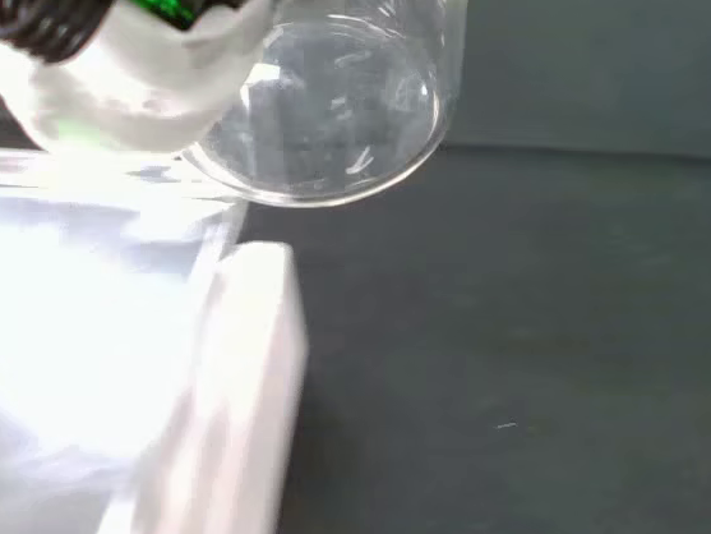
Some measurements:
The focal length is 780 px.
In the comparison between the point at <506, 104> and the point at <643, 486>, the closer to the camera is the point at <643, 486>.
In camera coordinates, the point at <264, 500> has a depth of 9.3in.
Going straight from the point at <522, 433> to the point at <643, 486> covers 1.5in.
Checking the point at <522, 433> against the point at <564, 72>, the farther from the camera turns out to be the point at <564, 72>.
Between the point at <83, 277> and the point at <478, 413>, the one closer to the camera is the point at <478, 413>.
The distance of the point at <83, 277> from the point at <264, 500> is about 5.1in.
